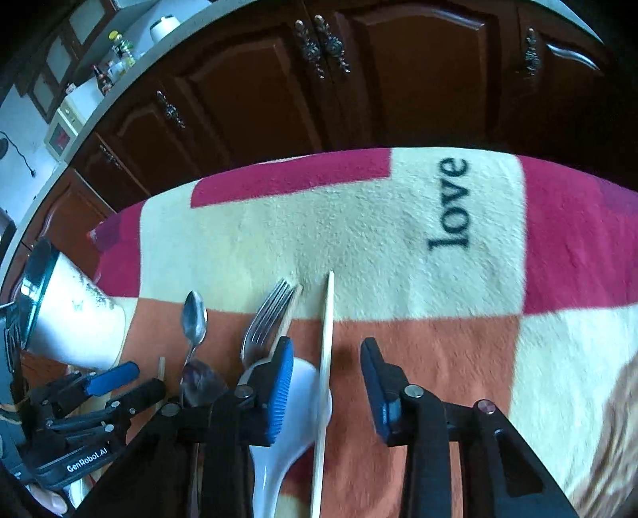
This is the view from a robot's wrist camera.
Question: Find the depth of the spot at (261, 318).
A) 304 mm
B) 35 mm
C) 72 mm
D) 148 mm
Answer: D) 148 mm

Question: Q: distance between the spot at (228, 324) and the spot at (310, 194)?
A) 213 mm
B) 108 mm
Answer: B) 108 mm

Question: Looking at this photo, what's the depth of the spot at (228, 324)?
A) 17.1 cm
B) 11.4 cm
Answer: A) 17.1 cm

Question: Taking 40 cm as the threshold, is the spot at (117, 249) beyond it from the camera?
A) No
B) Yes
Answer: A) No

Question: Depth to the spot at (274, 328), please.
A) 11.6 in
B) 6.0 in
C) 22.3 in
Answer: B) 6.0 in

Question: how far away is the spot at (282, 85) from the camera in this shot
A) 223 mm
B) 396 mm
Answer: B) 396 mm

